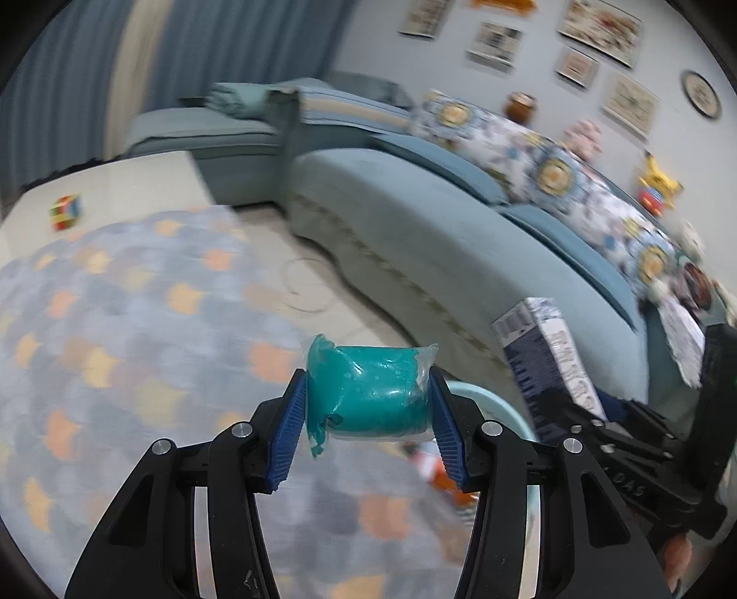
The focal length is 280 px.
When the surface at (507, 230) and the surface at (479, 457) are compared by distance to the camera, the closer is the surface at (479, 457).
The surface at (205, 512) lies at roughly 153 millimetres from the camera.
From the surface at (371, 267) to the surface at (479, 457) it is 886 millimetres.
